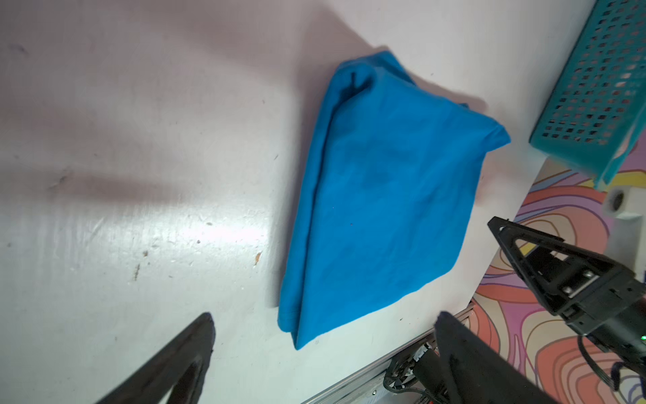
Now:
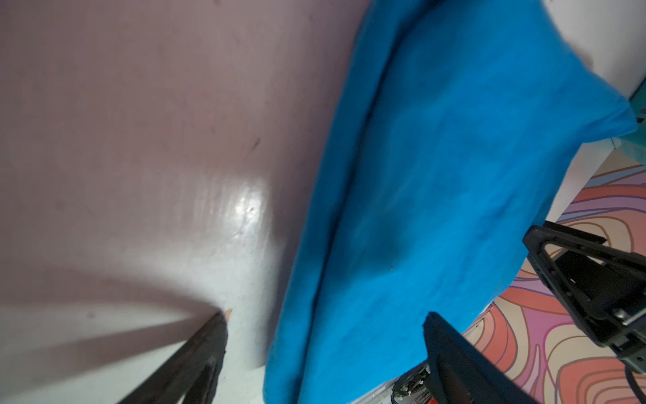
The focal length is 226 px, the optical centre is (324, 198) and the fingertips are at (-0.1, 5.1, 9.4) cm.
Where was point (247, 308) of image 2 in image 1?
[269, 255]
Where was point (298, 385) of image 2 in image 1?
[300, 307]
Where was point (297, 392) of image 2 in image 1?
[299, 311]
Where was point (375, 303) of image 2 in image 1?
[345, 253]
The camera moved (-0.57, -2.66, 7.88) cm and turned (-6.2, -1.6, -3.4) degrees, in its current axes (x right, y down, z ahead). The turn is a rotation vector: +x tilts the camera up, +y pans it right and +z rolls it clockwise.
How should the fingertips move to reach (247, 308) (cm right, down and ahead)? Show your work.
In image 1: (269, 255)
Lens distortion: small
Corrected for the turn = (269, 255) rotated by (6.2, 1.6, 3.4) degrees = (274, 226)
Shift in y = 226 - 308 = -82 px
Pixels from centre = 226 - 198 = 28 px
Depth = (focal length · move down - pixels from centre · move ahead) / shift = (226 · (-2.66) - 28 · 7.88) / (-82) = (-601.16 - 220.64) / (-82) = -821.8 / (-82) = 10.0 cm
Right of the camera ≈ -3.4 cm
Down from the camera ≈ 4.6 cm
Offset = (right, down, depth) - fingertips = (-3.4, 4.6, 10.0) - (-0.1, 5.1, 9.4) = (-3.3, -0.5, 0.6) cm
Is that point where the fingertips would close? maybe
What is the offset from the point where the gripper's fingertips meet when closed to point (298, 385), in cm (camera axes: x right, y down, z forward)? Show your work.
In image 1: (300, 307)
Lens distortion: small
Corrected for the turn = (300, 307) rotated by (6.2, 1.6, 3.4) degrees = (302, 277)
Shift in y = 277 - 385 = -108 px
Pixels from centre = 277 - 198 = 79 px
Depth = (focal length · move down - pixels from centre · move ahead) / shift = (226 · (-2.66) - 79 · 7.88) / (-108) = (-601.16 - 622.52) / (-108) = -1223.68 / (-108) = 11.3 cm
Right of the camera ≈ -1.3 cm
Down from the camera ≈ 8.7 cm
Offset = (right, down, depth) - fingertips = (-1.3, 8.7, 11.3) - (-0.1, 5.1, 9.4) = (-1.2, 3.6, 1.9) cm
Is that point where the fingertips would close? no
